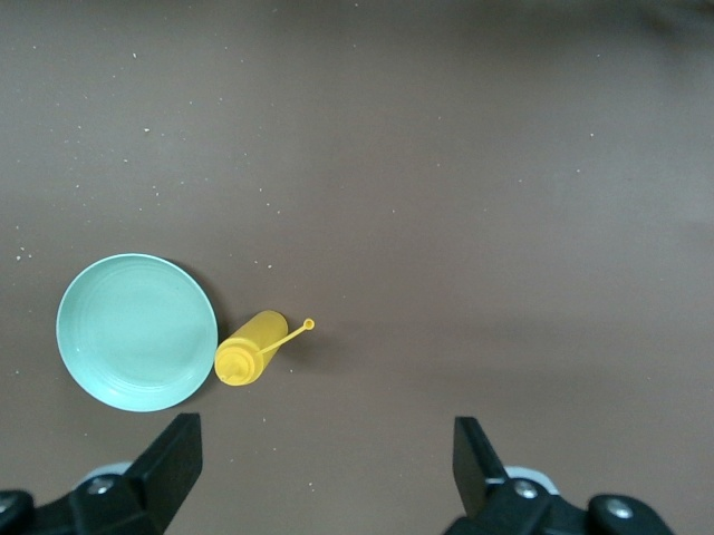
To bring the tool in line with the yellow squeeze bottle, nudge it left.
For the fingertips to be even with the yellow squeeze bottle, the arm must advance 236 mm.
